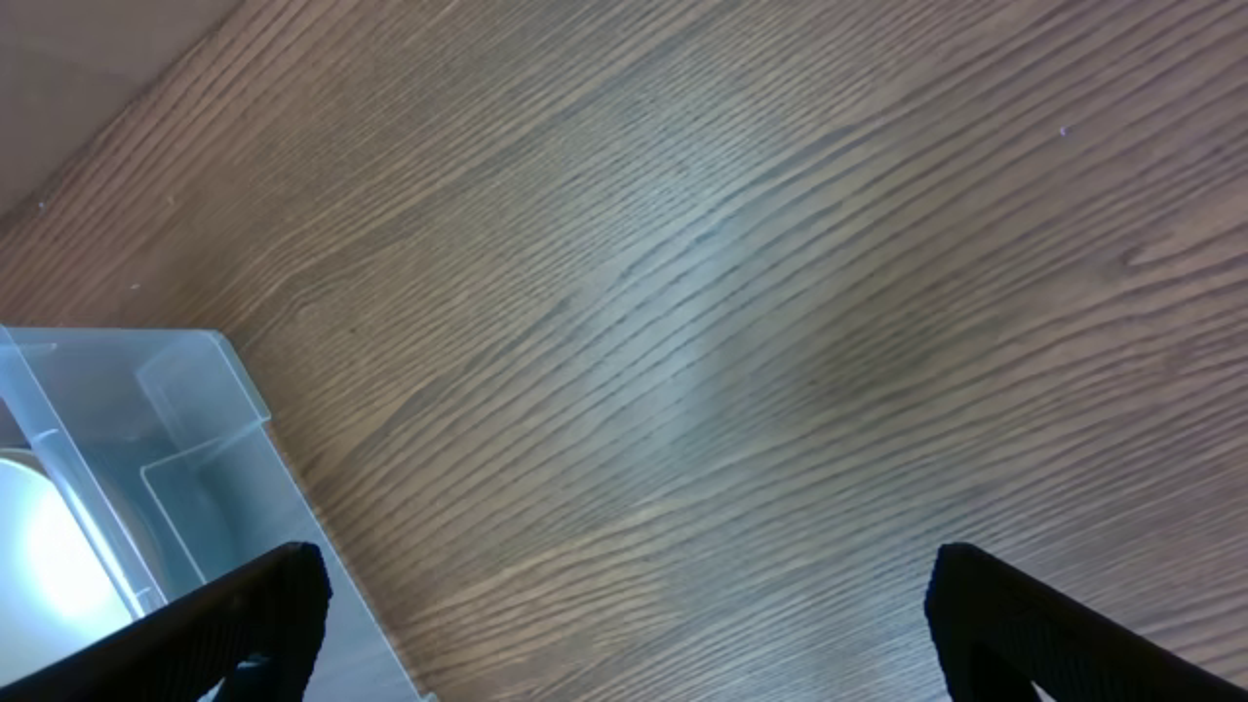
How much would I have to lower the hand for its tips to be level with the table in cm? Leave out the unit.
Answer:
24.8
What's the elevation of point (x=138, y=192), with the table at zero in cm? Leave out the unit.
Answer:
0.0
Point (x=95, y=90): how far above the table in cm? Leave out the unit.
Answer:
2.3
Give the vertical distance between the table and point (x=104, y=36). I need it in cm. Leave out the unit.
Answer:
4.3
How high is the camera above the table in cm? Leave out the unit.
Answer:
33.6
